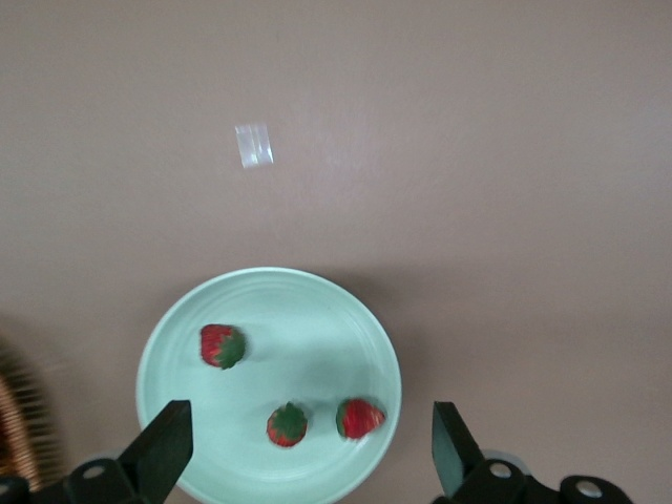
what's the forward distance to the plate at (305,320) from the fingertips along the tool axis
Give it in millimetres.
161

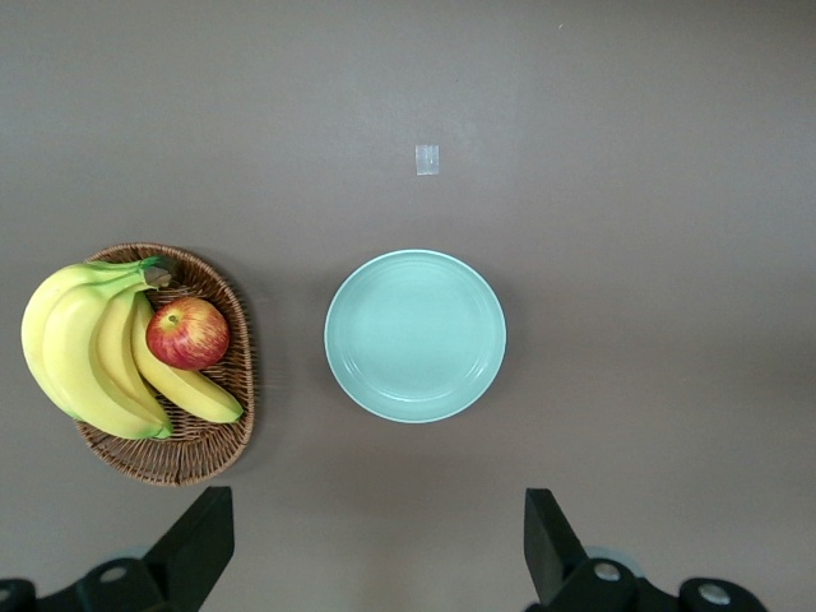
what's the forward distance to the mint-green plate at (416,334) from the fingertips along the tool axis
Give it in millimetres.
398

